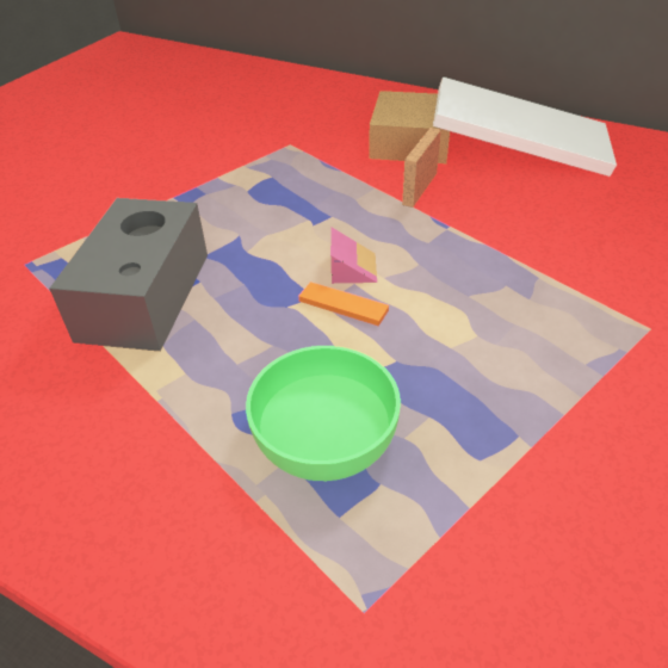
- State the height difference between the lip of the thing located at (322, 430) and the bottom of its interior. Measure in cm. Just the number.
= 2.7
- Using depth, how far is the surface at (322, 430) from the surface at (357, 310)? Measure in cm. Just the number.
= 13.9
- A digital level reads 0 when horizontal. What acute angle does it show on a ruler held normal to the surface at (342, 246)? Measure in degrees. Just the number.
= 52
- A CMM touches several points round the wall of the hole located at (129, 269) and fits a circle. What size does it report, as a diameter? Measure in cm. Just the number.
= 1.9
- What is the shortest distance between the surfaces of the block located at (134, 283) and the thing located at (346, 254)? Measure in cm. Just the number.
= 12.9
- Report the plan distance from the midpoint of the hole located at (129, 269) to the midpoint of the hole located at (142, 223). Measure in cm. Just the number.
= 7.0
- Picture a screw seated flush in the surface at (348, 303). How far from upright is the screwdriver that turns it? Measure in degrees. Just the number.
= 1
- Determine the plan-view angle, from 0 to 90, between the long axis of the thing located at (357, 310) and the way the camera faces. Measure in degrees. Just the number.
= 62
